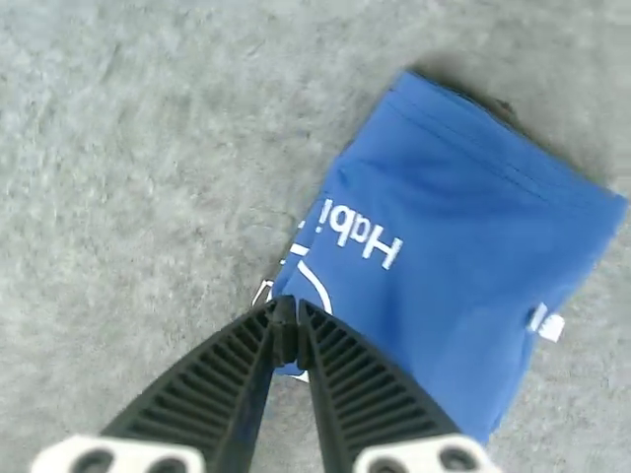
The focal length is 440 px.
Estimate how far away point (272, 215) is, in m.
0.25
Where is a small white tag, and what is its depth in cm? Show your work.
Pixel: (550, 329)
Edges: (546, 338), (558, 314)
Size in the image = √((558 - 546)² + (338 - 314)²) = 27 px
True size ≈ 1.5 cm
Depth = focal length × true size / size in the image = 440 × 1.5 / 27 = 24.4 cm
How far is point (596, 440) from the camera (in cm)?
31.5
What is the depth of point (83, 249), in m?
0.24
